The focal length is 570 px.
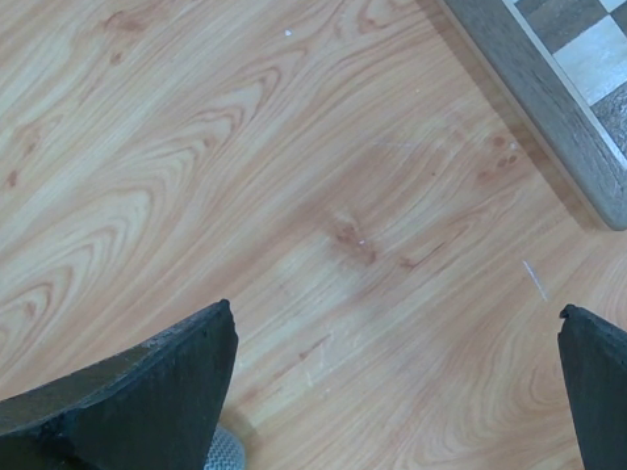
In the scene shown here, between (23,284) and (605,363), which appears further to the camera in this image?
(23,284)

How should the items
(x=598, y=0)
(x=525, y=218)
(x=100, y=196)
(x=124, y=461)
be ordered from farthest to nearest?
(x=100, y=196) → (x=525, y=218) → (x=598, y=0) → (x=124, y=461)

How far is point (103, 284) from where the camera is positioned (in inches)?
13.75

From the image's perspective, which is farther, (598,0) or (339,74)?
(339,74)

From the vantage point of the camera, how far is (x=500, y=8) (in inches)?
10.01

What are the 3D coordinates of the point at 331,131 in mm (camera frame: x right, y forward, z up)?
(11, 306, 55)

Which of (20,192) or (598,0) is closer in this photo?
(598,0)

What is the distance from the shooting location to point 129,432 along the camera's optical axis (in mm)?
96

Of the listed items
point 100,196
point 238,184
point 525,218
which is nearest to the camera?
point 525,218

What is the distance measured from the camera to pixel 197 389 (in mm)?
126

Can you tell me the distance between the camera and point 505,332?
0.914 ft

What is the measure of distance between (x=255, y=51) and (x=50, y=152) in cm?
13.7

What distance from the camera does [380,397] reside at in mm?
299

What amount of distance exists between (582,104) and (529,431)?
16.4cm

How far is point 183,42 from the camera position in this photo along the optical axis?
33.2 cm

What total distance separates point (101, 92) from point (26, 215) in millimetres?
87

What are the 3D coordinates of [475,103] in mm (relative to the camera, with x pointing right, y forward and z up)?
(83, 283, 68)

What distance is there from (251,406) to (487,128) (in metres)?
0.197

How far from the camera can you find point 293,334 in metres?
0.314

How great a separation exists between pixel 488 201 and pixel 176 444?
211 millimetres

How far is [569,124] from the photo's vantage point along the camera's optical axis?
24.5cm

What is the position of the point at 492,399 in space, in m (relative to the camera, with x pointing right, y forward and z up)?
(0.092, 0.281, -0.085)

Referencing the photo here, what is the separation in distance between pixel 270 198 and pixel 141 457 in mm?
226
